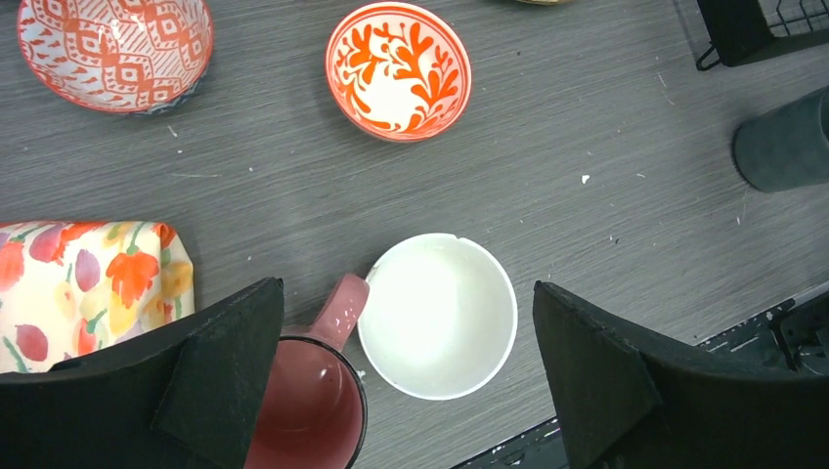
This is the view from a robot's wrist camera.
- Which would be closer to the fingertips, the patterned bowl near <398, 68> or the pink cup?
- The pink cup.
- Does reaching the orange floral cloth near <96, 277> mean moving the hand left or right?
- Left.
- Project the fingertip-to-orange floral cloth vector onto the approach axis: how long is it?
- Roughly 0.069 m.
